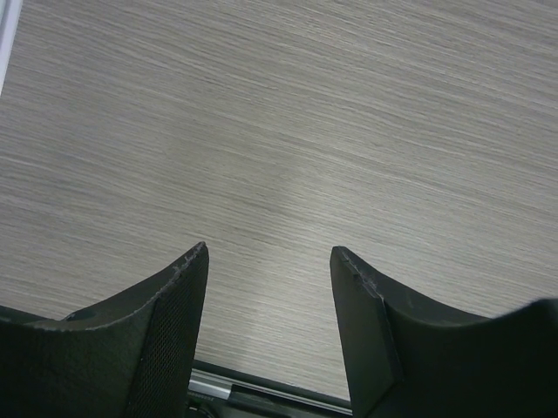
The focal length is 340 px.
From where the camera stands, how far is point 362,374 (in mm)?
100

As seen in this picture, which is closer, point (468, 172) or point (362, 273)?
point (362, 273)

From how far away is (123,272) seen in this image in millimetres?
318

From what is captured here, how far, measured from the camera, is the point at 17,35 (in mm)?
300

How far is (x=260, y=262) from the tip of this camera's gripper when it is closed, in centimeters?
17.5

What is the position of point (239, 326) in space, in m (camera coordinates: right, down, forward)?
(-0.039, 0.110, 0.325)

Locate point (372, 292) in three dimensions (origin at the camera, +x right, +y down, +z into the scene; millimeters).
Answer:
(25, 22, 92)

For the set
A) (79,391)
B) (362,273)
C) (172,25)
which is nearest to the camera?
(79,391)

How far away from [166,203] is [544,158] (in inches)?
14.09

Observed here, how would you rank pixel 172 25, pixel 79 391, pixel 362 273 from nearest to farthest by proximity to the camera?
pixel 79 391, pixel 362 273, pixel 172 25

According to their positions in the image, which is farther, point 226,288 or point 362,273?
point 226,288

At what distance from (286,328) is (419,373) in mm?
277

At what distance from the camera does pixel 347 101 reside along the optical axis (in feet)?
1.024

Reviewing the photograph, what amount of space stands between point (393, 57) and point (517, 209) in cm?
18.6

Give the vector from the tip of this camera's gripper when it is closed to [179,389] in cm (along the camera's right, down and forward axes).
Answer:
(-2.7, 3.6, -4.7)

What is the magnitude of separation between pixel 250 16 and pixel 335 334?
0.305 m

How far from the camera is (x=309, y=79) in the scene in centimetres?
31.0

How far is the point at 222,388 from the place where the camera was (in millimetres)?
331

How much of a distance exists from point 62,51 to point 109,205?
143mm

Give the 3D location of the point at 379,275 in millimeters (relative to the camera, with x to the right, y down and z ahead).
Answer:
(31, 20, 107)

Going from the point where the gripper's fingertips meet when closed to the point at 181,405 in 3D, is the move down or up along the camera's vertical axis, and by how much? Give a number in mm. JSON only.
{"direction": "down", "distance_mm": 43}

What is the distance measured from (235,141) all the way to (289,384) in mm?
238

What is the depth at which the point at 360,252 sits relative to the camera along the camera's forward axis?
323mm

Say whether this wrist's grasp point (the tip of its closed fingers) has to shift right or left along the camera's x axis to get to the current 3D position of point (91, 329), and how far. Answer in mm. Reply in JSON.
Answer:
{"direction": "left", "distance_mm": 29}

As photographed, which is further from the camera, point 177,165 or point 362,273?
point 177,165

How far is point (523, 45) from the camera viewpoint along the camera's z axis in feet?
1.024

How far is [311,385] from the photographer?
1.088 feet
